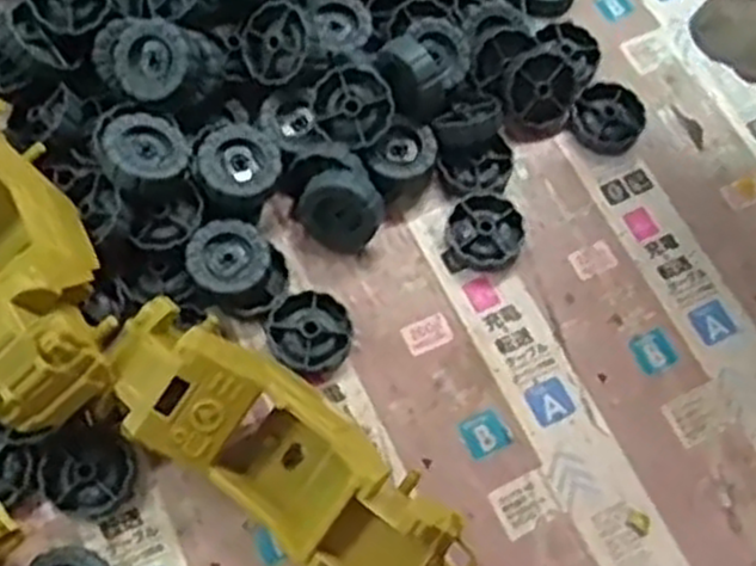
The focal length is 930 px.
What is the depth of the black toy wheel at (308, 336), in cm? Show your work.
Opposite edges: (281, 303), (342, 364)
Physical size ≈ 4.1 cm
Size in the image = √((342 - 281)² + (364 - 303)²) = 86 px
Depth = focal length × physical size / size in the image = 930 × 4.1 / 86 = 44.3 cm
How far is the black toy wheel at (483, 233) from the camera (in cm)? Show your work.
Opposite edges: (444, 233), (525, 233)
Physical size ≈ 4.0 cm
Size in the image = 525 - 444 = 81 px
Depth = focal length × physical size / size in the image = 930 × 4.0 / 81 = 45.9 cm
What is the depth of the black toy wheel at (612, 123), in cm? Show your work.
Opposite edges: (569, 120), (646, 120)
Physical size ≈ 4.0 cm
Size in the image = 646 - 569 = 77 px
Depth = focal length × physical size / size in the image = 930 × 4.0 / 77 = 48.3 cm
